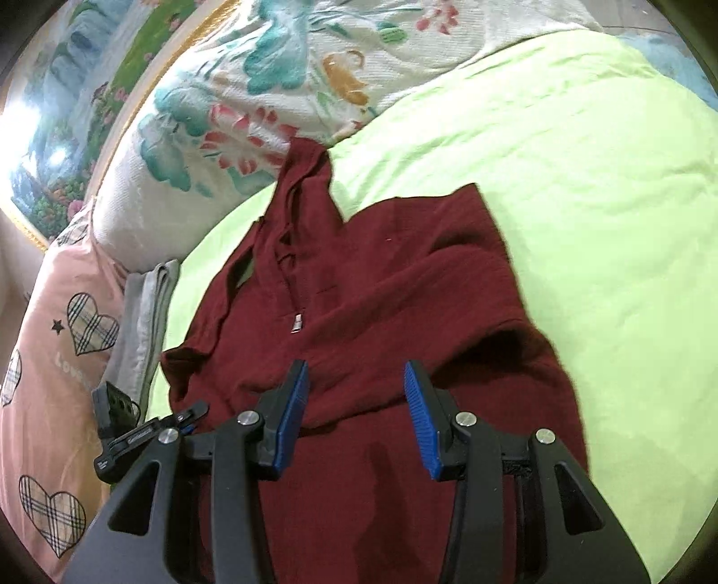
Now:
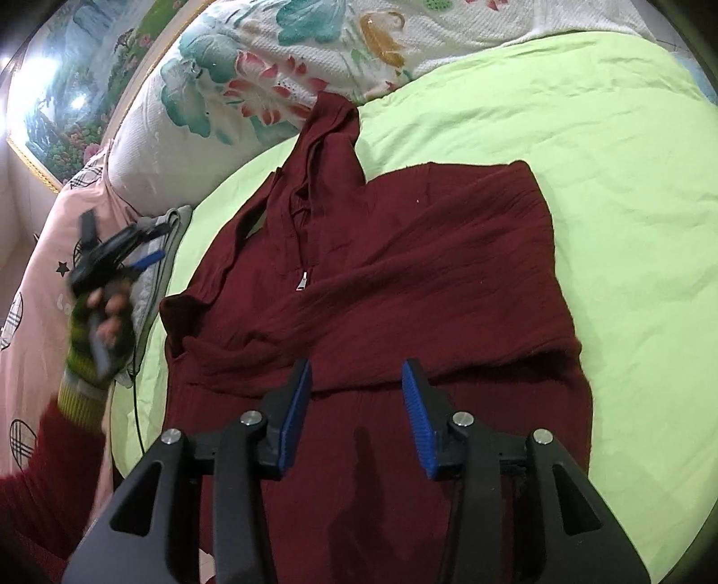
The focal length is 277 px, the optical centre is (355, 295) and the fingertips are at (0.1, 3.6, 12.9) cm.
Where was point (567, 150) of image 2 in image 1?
[529, 161]
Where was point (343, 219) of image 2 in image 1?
[326, 260]
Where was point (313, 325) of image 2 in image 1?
[311, 363]
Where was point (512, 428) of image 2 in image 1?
[511, 427]
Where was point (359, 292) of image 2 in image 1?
[350, 325]
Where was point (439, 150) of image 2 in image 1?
[410, 182]
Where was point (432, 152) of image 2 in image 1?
[404, 185]
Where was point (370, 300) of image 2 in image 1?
[361, 333]
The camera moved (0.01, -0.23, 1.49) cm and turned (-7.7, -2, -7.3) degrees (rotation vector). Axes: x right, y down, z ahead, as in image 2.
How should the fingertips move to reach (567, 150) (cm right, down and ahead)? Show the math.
Match in image 1: (529, 161)
Lens distortion: too large to triangulate
Depth ≈ 16.9 cm
Right of the camera ≈ 19.3 cm
Down from the camera ≈ -13.2 cm
Offset = (right, down, depth) - fingertips = (19.3, -13.2, 16.9) - (0.1, 3.6, 12.9) = (19.2, -16.8, 4.0) cm
Between the fingers? no
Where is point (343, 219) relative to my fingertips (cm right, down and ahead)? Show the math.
Match in image 1: (326, 260)
Lens distortion: small
Without the rotation = (326, 260) rotated by (7.7, 2, 7.3) degrees = (342, 219)
Parallax in x = 342 - 343 = -1 px, too small to triangulate
Depth ≈ 30.4 cm
Right of the camera ≈ -1.4 cm
Down from the camera ≈ -8.6 cm
Offset = (right, down, depth) - fingertips = (-1.4, -8.6, 30.4) - (0.1, 3.6, 12.9) = (-1.5, -12.2, 17.5) cm
Between the fingers? no
